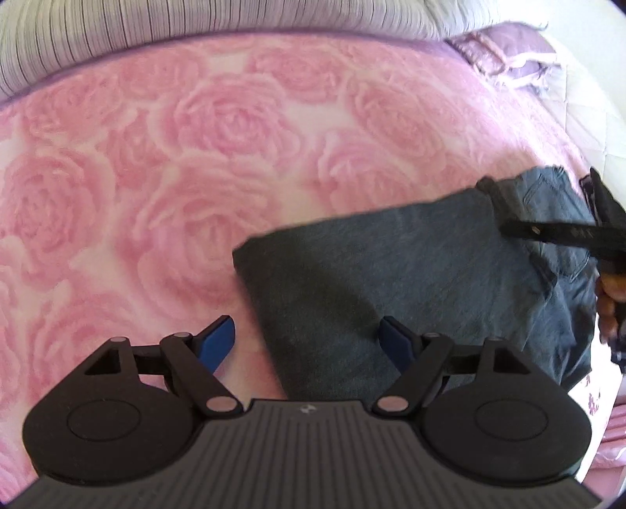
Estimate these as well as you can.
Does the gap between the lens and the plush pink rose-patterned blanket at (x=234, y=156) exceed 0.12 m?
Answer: yes
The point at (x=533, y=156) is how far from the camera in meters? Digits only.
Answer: 0.426
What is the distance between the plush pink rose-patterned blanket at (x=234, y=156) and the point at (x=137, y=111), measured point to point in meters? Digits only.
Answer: 0.114
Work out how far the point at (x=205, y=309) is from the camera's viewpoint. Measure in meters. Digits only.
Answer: 0.162
